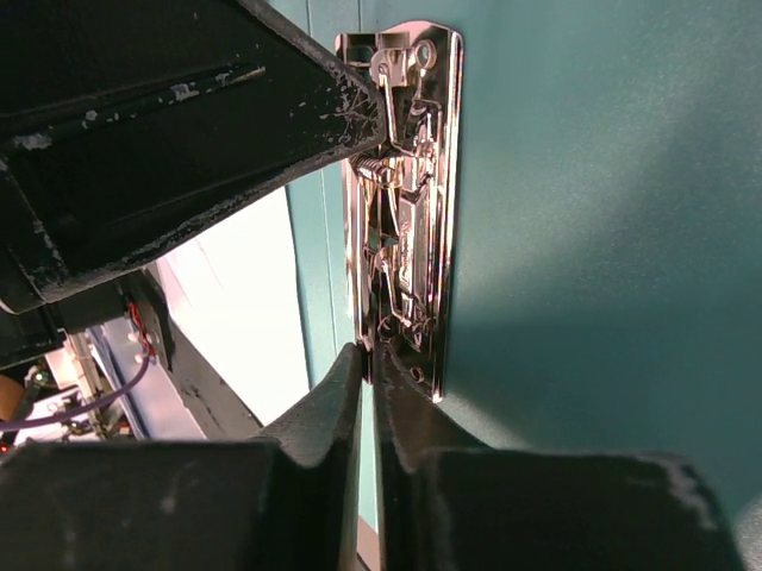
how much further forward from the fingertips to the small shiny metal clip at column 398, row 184 Approx. 0.8 inches
